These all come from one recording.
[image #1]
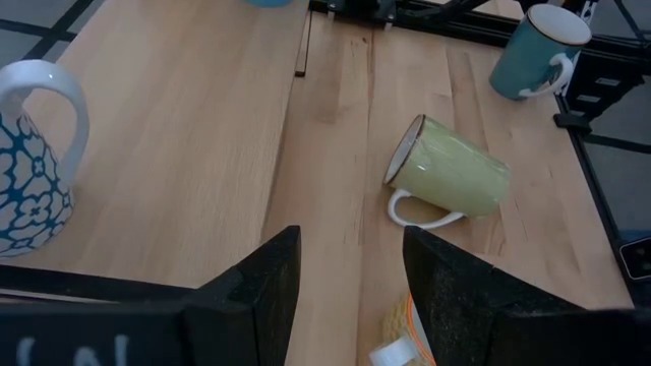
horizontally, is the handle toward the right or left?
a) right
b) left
b
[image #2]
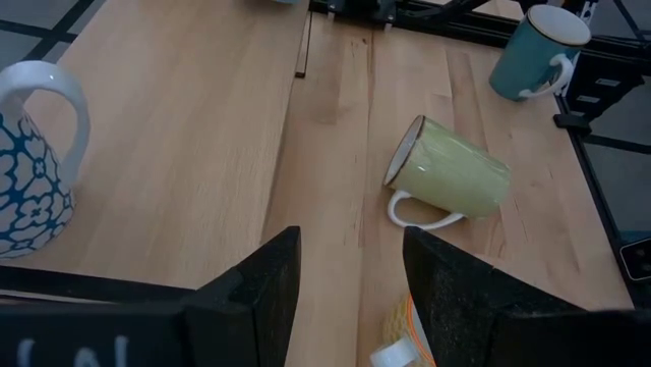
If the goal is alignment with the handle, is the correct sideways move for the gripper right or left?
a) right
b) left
b
